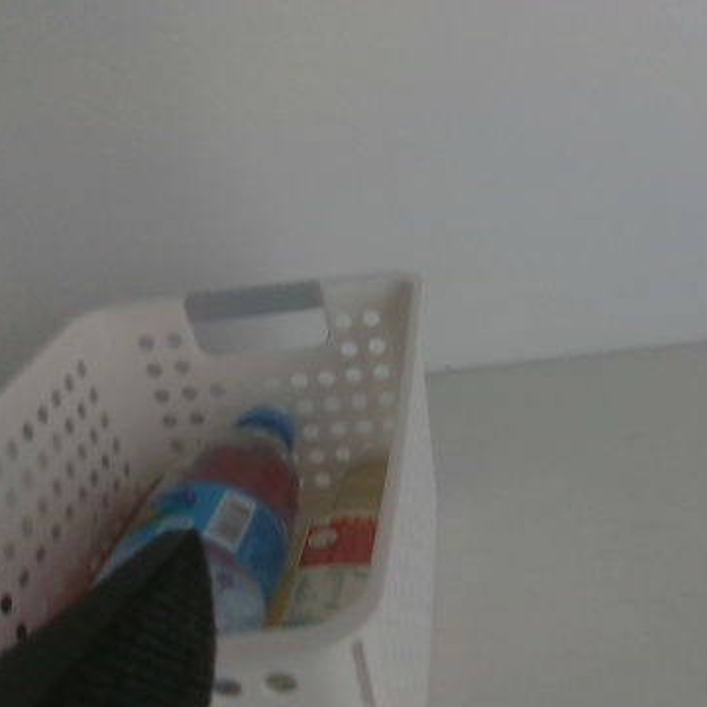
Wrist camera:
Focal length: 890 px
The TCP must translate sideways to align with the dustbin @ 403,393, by 1 inch left.
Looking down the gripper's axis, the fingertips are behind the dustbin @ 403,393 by 9 inches.
